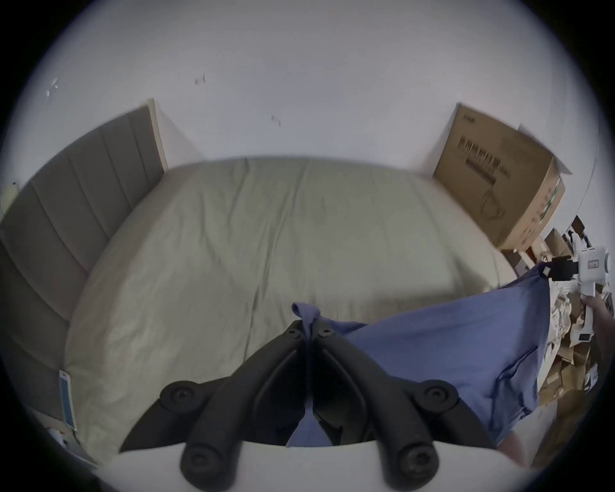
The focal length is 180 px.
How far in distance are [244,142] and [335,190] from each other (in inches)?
19.89

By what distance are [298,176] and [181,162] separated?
2.102 ft

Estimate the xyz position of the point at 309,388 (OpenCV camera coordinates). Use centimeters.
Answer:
(0.1, 8.2, 8.5)

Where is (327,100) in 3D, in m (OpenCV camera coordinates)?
(0.085, -0.624, 0.610)

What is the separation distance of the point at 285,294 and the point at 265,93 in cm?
77.4

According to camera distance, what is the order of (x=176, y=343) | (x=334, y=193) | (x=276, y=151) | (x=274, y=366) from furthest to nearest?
(x=276, y=151)
(x=334, y=193)
(x=176, y=343)
(x=274, y=366)

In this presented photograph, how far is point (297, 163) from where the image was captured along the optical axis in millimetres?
707

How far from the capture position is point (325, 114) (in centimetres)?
65.7

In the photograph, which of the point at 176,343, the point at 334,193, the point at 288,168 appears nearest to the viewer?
the point at 176,343

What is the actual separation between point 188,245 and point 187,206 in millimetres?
175

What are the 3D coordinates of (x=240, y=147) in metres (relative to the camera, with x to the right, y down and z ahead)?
(-0.313, -0.465, 0.732)

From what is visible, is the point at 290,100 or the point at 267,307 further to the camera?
the point at 290,100

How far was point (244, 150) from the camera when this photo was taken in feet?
2.451

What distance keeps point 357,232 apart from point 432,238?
25.3cm

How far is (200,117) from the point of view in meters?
0.589

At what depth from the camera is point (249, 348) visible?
0.815 feet

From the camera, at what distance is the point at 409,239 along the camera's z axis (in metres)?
0.453

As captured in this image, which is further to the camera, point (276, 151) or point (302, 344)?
point (276, 151)

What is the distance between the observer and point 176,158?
70.3cm

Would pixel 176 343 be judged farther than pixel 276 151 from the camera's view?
No

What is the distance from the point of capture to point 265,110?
62.2 centimetres

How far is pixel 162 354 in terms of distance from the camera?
209mm

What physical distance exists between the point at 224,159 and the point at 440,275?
921mm
